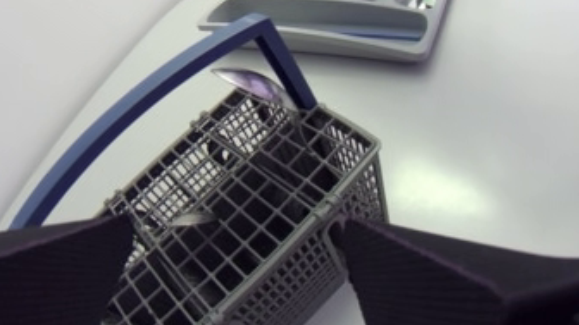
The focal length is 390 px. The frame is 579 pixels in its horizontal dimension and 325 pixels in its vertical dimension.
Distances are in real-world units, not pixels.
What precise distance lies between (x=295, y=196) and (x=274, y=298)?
0.072 meters

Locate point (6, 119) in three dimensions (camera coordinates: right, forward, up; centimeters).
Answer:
(-48.0, 53.5, 6.3)

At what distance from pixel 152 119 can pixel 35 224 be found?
39.8 centimetres

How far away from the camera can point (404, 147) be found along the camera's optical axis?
392 mm

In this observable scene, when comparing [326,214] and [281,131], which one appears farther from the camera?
[281,131]

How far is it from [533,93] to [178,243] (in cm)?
39.1

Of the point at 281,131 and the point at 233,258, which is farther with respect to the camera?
the point at 281,131

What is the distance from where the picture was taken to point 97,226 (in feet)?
0.269

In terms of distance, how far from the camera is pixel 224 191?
26.4 cm

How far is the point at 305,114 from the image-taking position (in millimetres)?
288

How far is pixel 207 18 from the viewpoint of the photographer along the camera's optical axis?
0.583m

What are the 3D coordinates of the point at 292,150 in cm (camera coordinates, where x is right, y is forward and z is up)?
(0.2, 27.6, 0.8)

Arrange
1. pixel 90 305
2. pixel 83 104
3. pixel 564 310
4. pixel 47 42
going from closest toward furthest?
pixel 564 310, pixel 90 305, pixel 47 42, pixel 83 104

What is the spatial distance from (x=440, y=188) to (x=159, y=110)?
416 millimetres

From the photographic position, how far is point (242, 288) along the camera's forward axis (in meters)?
0.218

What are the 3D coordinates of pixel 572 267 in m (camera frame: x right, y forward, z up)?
(0.043, 0.046, -0.017)

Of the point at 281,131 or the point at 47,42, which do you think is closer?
the point at 281,131

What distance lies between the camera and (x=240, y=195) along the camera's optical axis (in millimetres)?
264

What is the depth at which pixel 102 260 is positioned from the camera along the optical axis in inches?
3.35

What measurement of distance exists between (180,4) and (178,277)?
73.1cm

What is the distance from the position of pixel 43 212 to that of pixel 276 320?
17.5 cm

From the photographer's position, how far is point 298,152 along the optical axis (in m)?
0.273

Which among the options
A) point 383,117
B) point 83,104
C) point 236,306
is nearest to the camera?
point 236,306
